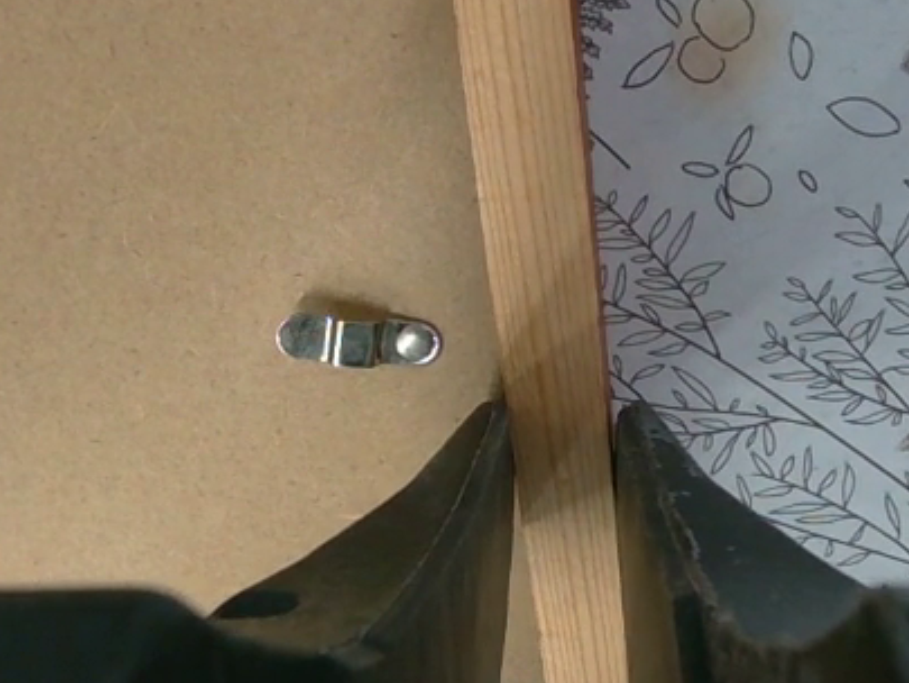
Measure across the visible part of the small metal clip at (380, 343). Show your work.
Physical span ≈ 2.5 cm
Opposite edges: (277, 337), (440, 347)
Apparent span = √((440 - 277)² + (347 - 337)²) = 163 px
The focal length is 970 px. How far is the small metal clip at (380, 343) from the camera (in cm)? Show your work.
Depth = focal length · physical span / apparent span = 970 · 2.5 / 163 = 14.9 cm
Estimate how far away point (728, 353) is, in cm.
15.3
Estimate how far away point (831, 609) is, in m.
0.07
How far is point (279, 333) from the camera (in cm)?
14.7
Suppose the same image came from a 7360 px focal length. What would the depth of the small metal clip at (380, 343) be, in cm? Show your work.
Depth = focal length · physical span / apparent span = 7360 · 2.5 / 163 = 112.9 cm
